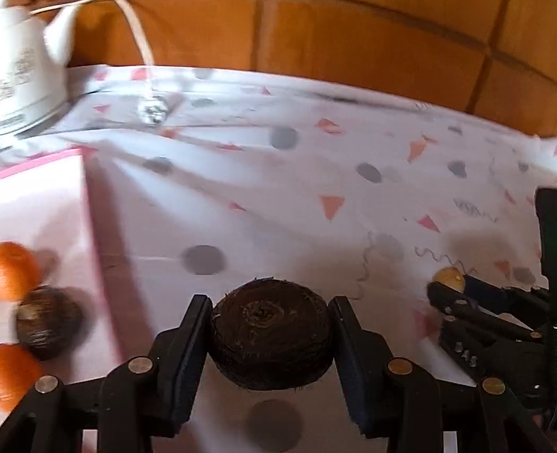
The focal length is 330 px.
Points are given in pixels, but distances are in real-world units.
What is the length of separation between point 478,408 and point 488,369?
0.080 meters

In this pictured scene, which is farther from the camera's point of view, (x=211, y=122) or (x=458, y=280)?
(x=211, y=122)

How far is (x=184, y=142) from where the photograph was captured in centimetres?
30.3

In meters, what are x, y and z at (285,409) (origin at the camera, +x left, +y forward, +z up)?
(-0.004, 0.156, -0.099)

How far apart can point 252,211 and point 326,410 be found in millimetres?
165

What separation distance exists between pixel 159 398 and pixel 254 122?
34.9 cm

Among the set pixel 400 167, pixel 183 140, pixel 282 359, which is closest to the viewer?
pixel 282 359

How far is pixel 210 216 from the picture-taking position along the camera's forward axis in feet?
0.820

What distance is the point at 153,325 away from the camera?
17.8cm

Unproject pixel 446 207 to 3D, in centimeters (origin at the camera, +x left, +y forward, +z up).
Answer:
(-18.7, 32.6, 2.0)

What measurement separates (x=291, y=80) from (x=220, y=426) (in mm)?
442

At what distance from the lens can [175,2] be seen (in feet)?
1.191

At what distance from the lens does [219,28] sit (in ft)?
1.313

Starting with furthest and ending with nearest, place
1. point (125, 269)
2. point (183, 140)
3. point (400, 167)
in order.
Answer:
point (400, 167) > point (183, 140) > point (125, 269)

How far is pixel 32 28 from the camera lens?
25.2cm

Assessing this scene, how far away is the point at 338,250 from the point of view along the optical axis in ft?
0.828

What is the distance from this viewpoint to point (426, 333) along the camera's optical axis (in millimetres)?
205

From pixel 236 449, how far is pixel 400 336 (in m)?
0.129

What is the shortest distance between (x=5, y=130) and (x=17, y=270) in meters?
0.267

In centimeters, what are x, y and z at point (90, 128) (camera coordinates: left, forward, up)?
(21.9, 32.0, 11.3)

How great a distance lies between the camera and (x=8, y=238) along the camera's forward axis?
0.198m

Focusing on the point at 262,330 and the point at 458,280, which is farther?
the point at 458,280

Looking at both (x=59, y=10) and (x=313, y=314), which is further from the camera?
(x=59, y=10)
